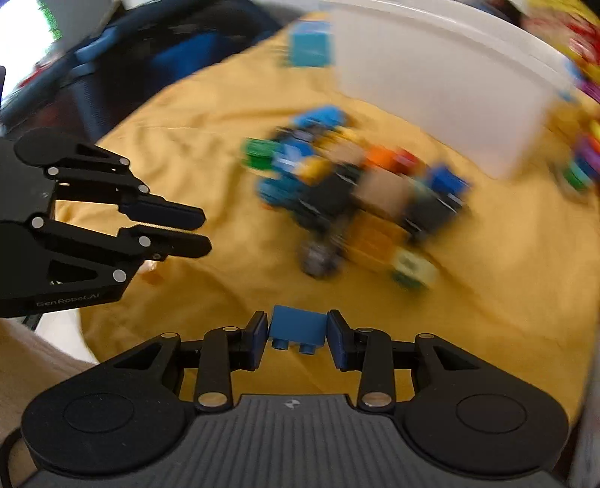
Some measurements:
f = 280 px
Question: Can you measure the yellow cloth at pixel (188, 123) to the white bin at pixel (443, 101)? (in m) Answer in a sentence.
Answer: That's roughly 0.293 meters.

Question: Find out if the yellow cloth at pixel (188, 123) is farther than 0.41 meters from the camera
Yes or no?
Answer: No

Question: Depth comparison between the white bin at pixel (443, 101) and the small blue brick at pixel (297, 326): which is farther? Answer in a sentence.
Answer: I'd go with the white bin.

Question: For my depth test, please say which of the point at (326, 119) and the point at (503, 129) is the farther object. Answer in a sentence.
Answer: The point at (326, 119) is the farther one.

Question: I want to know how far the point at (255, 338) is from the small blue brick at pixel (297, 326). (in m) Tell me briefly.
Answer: Roughly 0.036 meters.

